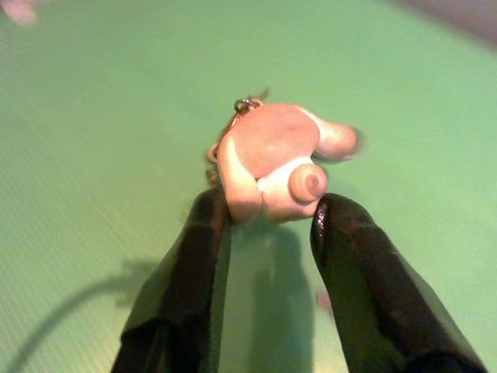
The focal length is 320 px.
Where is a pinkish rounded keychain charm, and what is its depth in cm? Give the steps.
Position in the image: (272, 159)
Endpoints: (228, 127), (323, 195)
Size in pixels = sqrt((323 - 228)**2 + (195 - 127)**2) = 117 px
Real size ~ 3.8 cm
Distance = focal length * real size / size in pixels = 320 * 3.8 / 117 = 10.4 cm
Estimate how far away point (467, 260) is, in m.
0.17
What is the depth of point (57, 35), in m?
0.26
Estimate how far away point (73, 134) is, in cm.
21.0
